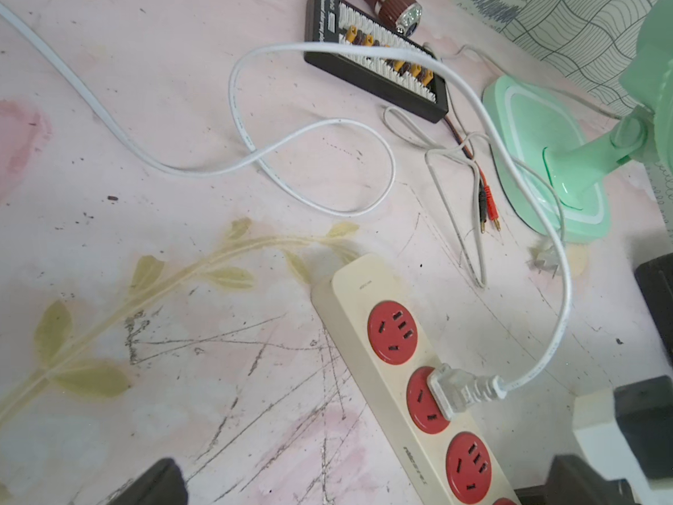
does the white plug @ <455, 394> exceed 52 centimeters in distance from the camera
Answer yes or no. no
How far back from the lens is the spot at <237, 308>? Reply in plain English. The estimated depth of the spot at <237, 308> from the camera is 22.6 centimeters.
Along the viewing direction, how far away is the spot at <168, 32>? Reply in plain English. The camera is separated from the spot at <168, 32> by 26.8 centimeters.
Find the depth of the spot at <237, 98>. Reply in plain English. The estimated depth of the spot at <237, 98> from the camera is 27.7 centimeters.
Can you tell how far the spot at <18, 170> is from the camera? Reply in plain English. Relative to the camera, the spot at <18, 170> sits at a depth of 20.1 centimeters.
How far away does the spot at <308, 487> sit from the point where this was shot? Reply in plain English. From where the picture was taken, the spot at <308, 487> is about 21.0 centimeters away.
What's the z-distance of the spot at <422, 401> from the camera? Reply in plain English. The distance between the lens and the spot at <422, 401> is 23.0 centimeters.
